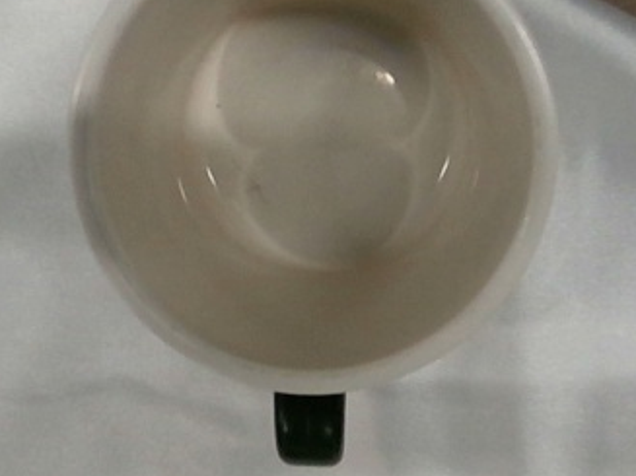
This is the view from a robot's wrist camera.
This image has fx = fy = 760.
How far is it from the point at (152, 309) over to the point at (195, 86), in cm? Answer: About 7.7 centimetres apart.
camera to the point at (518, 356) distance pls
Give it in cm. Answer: Looks like 24.3 centimetres.
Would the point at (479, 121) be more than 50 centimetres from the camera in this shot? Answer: No
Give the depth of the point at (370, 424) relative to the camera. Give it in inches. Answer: Looks like 9.8 inches.
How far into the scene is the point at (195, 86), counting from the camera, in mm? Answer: Maybe 231 millimetres.
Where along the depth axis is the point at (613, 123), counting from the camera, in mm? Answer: Roughly 228 millimetres.
